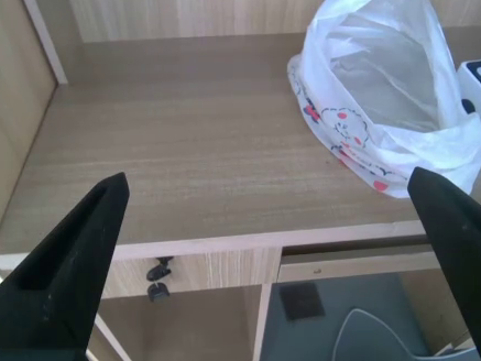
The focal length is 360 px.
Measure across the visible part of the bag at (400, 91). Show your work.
Real span ~ 20.5 cm
Opposite edges: (311, 129), (454, 69)
Span in the image = sqrt((454 - 311)**2 + (129 - 69)**2) = 155 px
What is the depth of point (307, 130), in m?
0.517
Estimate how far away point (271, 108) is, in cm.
54.8
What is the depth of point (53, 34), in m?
0.539
